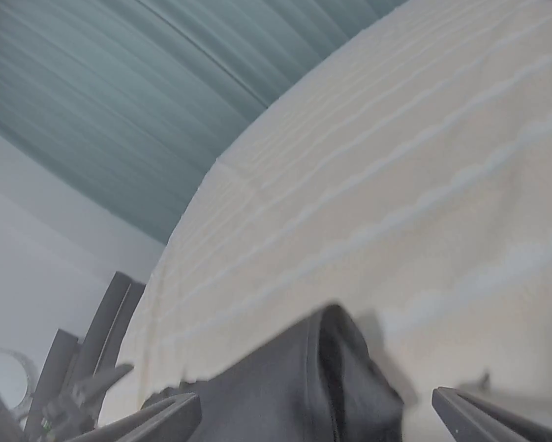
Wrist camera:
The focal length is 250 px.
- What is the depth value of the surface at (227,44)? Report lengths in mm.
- around 1289 mm
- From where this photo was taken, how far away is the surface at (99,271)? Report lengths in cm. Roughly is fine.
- around 198 cm
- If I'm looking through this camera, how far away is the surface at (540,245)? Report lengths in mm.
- around 84 mm
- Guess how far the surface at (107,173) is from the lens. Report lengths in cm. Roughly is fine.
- around 192 cm
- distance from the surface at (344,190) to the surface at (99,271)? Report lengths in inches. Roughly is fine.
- around 94 in
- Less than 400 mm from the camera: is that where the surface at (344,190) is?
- yep
